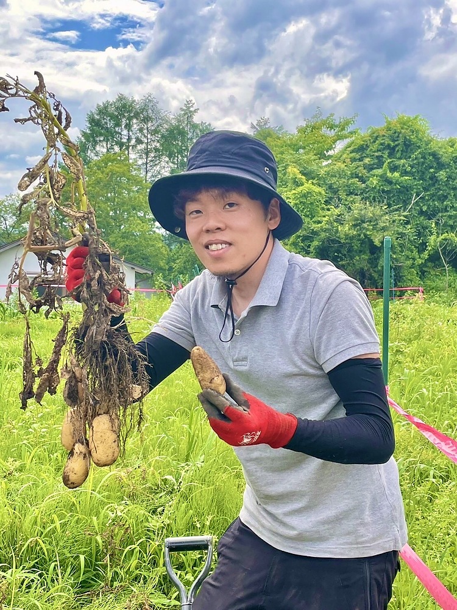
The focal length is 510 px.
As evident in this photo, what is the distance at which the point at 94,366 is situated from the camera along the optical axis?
1.44 m

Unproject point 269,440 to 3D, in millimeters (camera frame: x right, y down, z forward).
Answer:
(100, 330, 1235)

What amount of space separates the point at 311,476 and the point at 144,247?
26.2m

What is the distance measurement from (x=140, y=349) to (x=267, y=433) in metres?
0.71

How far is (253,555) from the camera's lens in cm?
167

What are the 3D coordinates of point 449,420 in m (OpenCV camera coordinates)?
(1.56, 0.81, 3.57)

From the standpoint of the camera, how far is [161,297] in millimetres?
9773

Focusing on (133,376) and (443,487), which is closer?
(133,376)

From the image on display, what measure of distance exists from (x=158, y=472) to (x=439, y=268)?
13.5m

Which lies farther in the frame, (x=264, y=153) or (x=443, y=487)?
(x=443, y=487)

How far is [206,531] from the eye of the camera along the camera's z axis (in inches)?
95.6

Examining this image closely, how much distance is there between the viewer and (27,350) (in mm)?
1463

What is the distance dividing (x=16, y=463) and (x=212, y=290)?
1730 millimetres

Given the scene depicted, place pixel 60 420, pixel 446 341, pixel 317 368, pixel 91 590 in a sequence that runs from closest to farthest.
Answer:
pixel 317 368, pixel 91 590, pixel 60 420, pixel 446 341

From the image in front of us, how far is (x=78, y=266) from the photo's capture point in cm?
142

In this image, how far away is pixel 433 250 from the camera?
47.1 ft

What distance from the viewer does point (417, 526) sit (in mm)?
2445

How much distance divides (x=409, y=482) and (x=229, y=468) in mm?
995

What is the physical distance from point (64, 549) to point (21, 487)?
18.3 inches

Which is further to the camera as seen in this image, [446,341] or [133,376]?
[446,341]

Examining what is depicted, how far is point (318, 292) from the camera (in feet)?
4.67

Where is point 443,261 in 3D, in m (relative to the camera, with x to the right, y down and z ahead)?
(6.10, -1.22, 14.41)

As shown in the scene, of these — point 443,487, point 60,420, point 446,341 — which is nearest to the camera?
point 443,487
